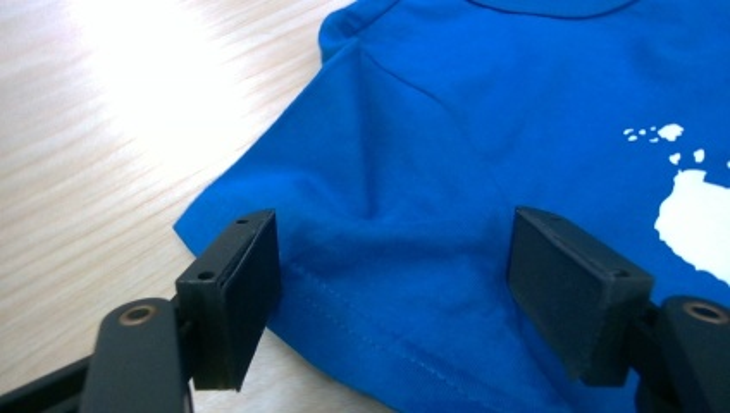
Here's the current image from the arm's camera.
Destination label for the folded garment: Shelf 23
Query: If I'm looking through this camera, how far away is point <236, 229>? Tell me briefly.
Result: Close to 8.3 cm.
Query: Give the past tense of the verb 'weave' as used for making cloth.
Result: Wove
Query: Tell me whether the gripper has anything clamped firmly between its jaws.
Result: No, the jaws are spread wide apart over the fabric and are not clamped shut on anything.
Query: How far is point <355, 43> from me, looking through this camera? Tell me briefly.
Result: Maybe 15.7 cm.
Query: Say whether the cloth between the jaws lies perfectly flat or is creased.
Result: Creased
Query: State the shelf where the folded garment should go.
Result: Shelf 23
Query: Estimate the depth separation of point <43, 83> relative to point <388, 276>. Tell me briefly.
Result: Approximately 7.9 cm.
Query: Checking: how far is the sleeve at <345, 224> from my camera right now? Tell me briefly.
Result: It's about 10.0 cm away.
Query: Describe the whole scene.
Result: A blue garment with a white print lies on a pale wood-grain surface. Two black gripper fingers reach in from the bottom of the view, and a bright patch of light reflects off the surface at the upper left.
